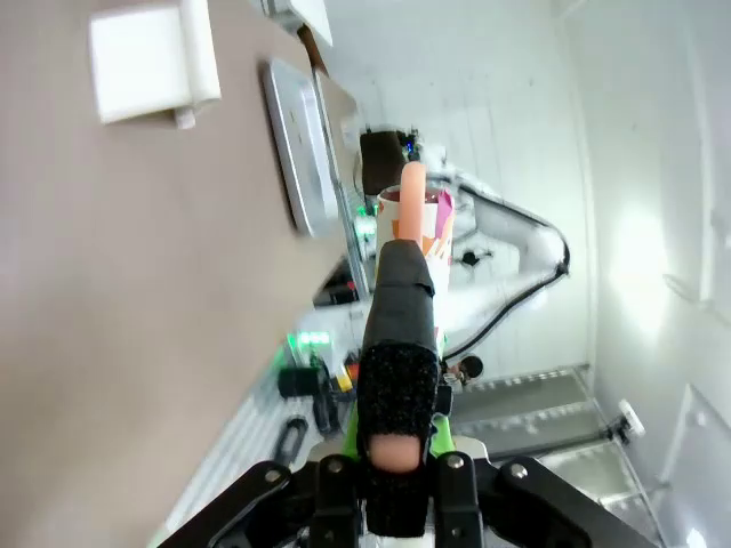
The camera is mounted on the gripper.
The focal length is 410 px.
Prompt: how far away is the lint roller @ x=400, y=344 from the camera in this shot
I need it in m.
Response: 0.096

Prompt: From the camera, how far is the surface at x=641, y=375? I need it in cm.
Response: 275.5

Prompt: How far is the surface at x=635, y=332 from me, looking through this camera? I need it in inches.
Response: 111.7

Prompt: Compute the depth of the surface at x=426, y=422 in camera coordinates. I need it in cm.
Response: 9.5

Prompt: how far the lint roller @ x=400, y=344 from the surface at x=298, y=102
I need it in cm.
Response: 91.3

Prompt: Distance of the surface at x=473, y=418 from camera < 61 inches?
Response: No.

